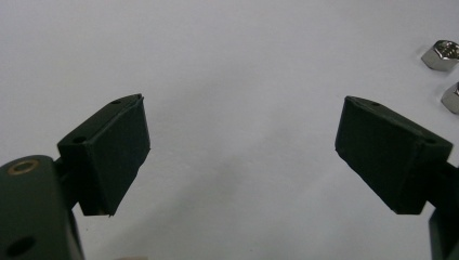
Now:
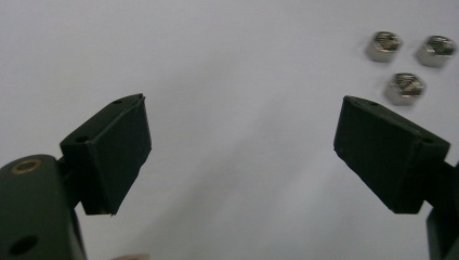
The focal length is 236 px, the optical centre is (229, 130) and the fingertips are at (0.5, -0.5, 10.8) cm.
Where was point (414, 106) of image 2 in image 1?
out of view
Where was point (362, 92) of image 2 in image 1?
[413, 99]
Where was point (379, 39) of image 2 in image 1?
[442, 47]
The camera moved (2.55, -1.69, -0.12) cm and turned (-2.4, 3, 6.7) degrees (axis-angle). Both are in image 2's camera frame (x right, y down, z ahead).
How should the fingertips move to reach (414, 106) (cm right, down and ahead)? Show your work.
Match in image 1: out of view, so can't triangulate
Estimated depth ≈ 17.1 cm
Right of the camera = (x − centre x) × depth ÷ focal length = (414 − 229) × 17.1 ÷ 236 = 13.4 cm
Down from the camera = (y − centre y) × depth ÷ focal length = (106 − 130) × 17.1 ÷ 236 = -1.7 cm
From the fingertips = (right, down, depth) − fingertips = (13.4, -1.7, 17.1) − (0.5, -0.5, 10.8) = (12.9, -1.2, 6.3) cm
Between the fingers? no
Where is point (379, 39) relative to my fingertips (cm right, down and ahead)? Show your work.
Match in image 1: (442, 47)
Lens distortion: small
Without the rotation = (442, 47) rotated by (2.4, -3, -6.7) degrees = (413, 16)
Parallax in x = 413 − 379 = 34 px
Pixels from centre = 413 − 229 = 184 px
Depth = (focal length × move right − pixels from centre × move ahead) ÷ parallax = (236 × 2.55 − 184 × (-0.12)) ÷ 34 = (601.8 − (-22.08)) ÷ 34 = 623.88 ÷ 34 = 18.3 cm
Right of the camera = (x − centre x) × depth ÷ focal length = (379 − 229) × 18.3 ÷ 236 = 11.6 cm
Down from the camera = (y − centre y) × depth ÷ focal length = (39 − 130) × 18.3 ÷ 236 = -7.1 cm
From the fingertips = (right, down, depth) − fingertips = (11.6, -7.1, 18.3) − (0.5, -0.5, 10.8) = (11.1, -6.6, 7.5) cm
Between the fingers? no
